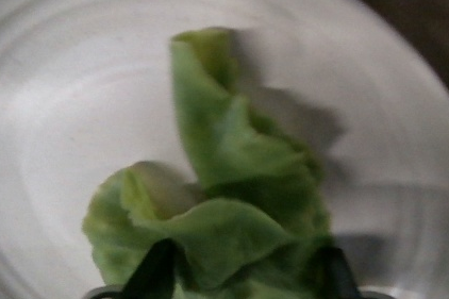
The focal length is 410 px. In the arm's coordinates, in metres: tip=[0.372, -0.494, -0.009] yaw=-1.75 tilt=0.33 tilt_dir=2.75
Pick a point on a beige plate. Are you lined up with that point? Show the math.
Beige plate: pixel (35, 75)
Spot straight below the gripper: (246, 277)
Error right in the image: about -0.060 m
Error up in the image: about 0.087 m
Image right, in the arm's axes = (cos(yaw), sin(yaw)) = (cos(-1.75), sin(-1.75)) = (-0.178, -0.984)
Image up, in the arm's axes = (-sin(yaw), cos(yaw)) = (0.984, -0.178)
Move = error right * image right + error up * image up = -0.060 * (-0.178, -0.984) + 0.087 * (0.984, -0.178) = (0.096, 0.044) m
New position = tip + move = (0.372, -0.494) + (0.096, 0.044) = (0.468, -0.450) m
Length of the move = sqrt(0.096^2 + 0.044^2) = 0.106 m
Lined up (within 0.02 m)? 0.106 >= 0.02, so no
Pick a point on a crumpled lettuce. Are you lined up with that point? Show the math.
Crumpled lettuce: pixel (228, 213)
Spot straight below the gripper: (246, 277)
Error right in the image: about 0.002 m
Error up in the image: about 0.056 m
Image right, in the arm's axes = (cos(yaw), sin(yaw)) = (cos(-1.75), sin(-1.75)) = (-0.178, -0.984)
Image up, in the arm's axes = (-sin(yaw), cos(yaw)) = (0.984, -0.178)
Move = error right * image right + error up * image up = 0.002 * (-0.178, -0.984) + 0.056 * (0.984, -0.178) = (0.055, -0.012) m
New position = tip + move = (0.372, -0.494) + (0.055, -0.012) = (0.427, -0.506) m
Length of the move = sqrt(0.055^2 + (-0.012)^2) = 0.056 m
Lined up (within 0.02 m)? 0.056 >= 0.02, so no
